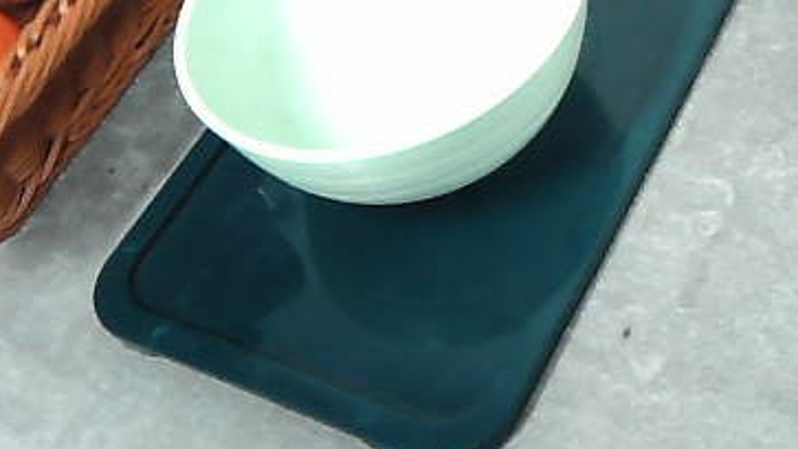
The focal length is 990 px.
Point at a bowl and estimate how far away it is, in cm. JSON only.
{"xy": [379, 40], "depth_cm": 36.4}
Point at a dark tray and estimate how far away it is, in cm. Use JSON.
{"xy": [407, 322], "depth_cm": 31.7}
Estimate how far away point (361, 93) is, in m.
0.360
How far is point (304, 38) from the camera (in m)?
0.356
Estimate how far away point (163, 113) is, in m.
0.397
